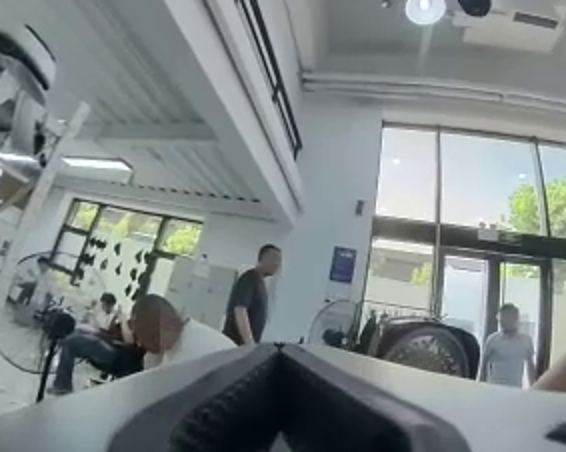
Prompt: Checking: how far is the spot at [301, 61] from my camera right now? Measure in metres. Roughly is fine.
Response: 4.54 metres.

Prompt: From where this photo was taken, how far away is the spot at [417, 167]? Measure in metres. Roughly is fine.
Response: 4.43 metres.

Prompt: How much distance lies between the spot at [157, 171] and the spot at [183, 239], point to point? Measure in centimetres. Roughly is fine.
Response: 127 centimetres.

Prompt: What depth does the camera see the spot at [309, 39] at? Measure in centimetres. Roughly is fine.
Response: 411 centimetres.

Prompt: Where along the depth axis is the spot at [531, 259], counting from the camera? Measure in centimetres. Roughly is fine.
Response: 363 centimetres.

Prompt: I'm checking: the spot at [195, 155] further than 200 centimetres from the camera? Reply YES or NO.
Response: YES.

